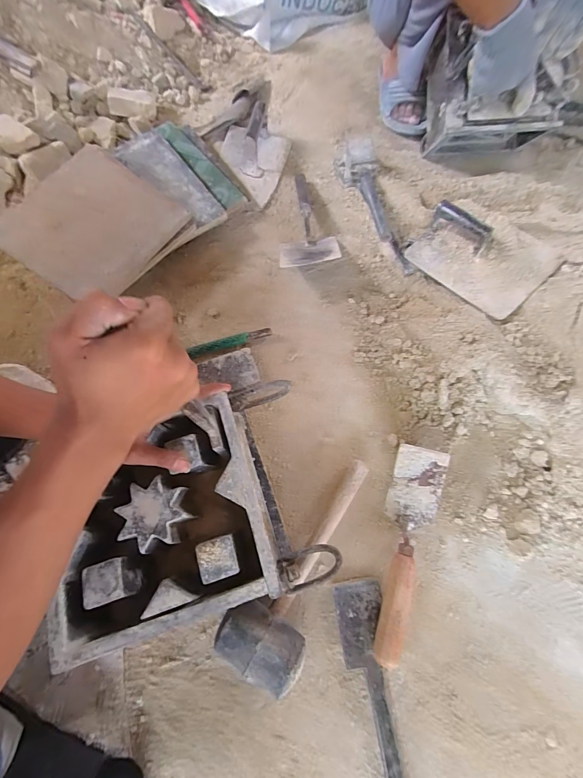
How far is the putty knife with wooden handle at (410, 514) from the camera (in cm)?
46.0
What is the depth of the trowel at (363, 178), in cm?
68.0
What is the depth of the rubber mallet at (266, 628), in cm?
44.7
